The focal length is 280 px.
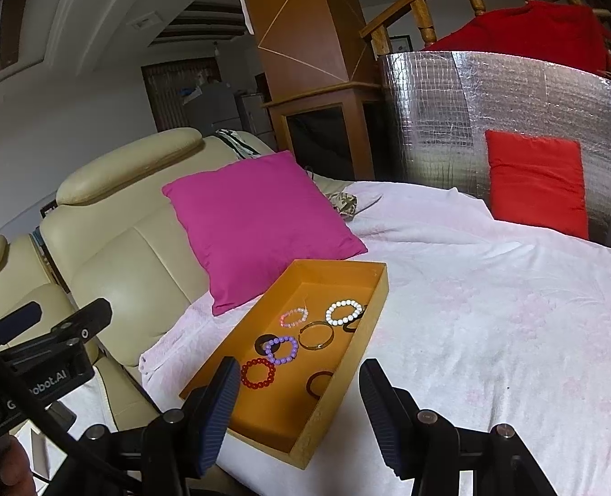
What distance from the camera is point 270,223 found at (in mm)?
630

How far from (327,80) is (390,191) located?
50.9cm

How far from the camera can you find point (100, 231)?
23.87 inches

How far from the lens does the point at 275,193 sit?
674 mm

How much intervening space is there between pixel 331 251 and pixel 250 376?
352mm

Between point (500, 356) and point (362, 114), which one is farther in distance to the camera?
point (362, 114)

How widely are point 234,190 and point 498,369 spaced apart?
0.644 m

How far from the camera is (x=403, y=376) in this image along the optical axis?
0.342 meters

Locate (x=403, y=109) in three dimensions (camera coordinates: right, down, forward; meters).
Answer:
(0.403, -0.590, 1.011)

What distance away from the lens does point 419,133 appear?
102.9cm

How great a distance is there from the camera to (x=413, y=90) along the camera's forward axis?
939 mm

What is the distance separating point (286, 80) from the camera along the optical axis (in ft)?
3.314

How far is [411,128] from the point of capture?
1038 millimetres

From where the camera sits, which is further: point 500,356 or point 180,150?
point 180,150

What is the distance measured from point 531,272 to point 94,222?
3.540ft

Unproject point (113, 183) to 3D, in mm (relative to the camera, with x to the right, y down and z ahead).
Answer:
(-537, -206, 642)

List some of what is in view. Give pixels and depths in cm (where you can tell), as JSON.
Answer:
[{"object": "white cover", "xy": [495, 314], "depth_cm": 39.4}, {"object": "gold bangle", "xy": [317, 334]}, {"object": "magenta cushion", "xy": [257, 220], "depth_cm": 62.5}, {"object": "orange tray", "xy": [371, 297]}]

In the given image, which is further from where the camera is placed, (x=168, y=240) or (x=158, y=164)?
(x=158, y=164)
